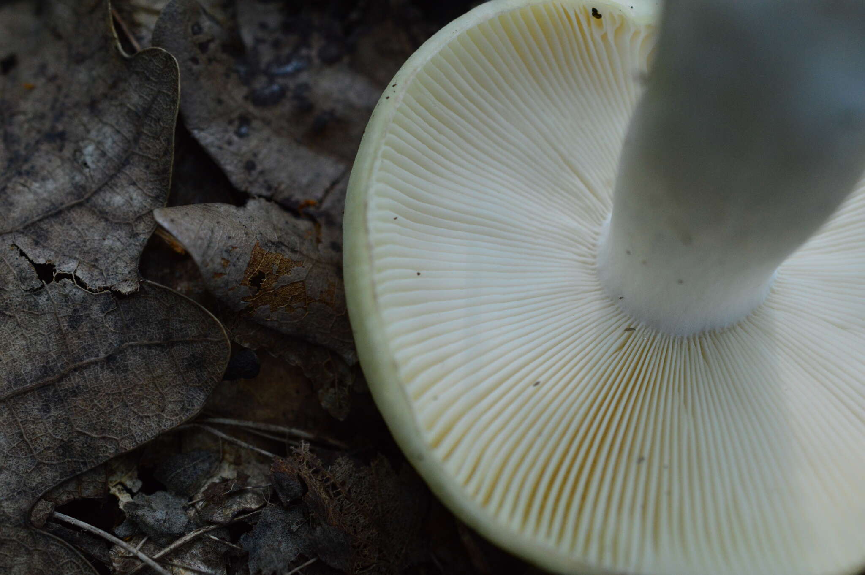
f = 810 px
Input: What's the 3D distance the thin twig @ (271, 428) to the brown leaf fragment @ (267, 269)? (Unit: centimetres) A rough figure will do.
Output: around 2 cm
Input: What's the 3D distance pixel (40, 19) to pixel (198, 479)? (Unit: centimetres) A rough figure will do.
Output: around 8 cm
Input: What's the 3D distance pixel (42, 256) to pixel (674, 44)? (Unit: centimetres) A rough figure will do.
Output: around 8 cm
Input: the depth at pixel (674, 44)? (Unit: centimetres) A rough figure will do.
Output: around 7 cm
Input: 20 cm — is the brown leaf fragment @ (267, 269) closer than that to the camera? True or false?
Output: true
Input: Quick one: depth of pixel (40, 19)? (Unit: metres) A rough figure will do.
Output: around 0.13 m
